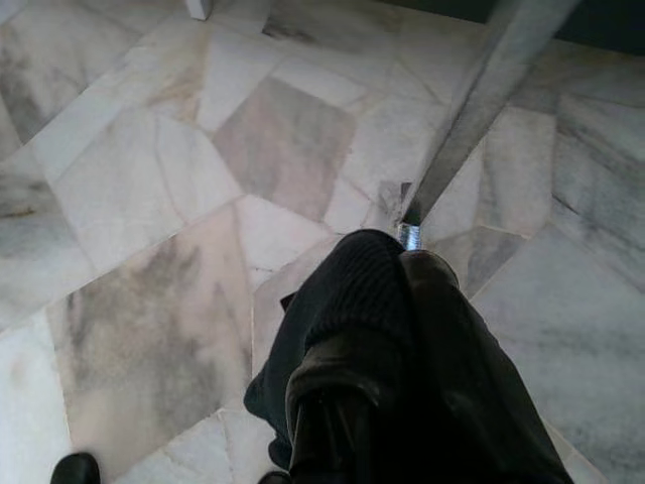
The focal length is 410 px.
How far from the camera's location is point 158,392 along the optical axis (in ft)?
2.160

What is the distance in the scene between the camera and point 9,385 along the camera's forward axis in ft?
2.191

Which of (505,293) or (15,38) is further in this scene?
(15,38)

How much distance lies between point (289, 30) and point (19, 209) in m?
0.678

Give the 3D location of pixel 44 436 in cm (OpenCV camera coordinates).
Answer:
(-43.8, 31.2, 63.9)

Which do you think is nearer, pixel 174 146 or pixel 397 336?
pixel 397 336

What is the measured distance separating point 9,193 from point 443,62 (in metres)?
0.938

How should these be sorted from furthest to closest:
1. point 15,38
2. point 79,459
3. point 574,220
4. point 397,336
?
point 15,38, point 574,220, point 79,459, point 397,336

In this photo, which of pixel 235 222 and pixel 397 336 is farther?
pixel 235 222

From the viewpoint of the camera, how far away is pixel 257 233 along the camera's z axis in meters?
0.756

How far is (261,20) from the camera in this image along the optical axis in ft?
3.107

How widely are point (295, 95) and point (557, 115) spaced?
21.76 inches

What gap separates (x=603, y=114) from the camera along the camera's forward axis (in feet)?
2.798

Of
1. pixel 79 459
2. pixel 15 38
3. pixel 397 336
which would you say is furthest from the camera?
pixel 15 38

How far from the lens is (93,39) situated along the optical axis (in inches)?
36.91

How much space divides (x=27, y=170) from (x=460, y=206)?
2.829 feet

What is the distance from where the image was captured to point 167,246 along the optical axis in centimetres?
75.1

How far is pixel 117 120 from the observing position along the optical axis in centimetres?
85.8

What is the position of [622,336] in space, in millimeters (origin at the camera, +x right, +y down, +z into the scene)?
(502, 166, 684)

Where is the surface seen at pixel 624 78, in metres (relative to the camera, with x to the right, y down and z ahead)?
(0.650, -0.345, 0.882)

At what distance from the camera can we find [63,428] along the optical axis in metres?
0.642

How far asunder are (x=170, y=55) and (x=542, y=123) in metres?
0.821

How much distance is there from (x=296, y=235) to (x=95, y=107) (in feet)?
1.752
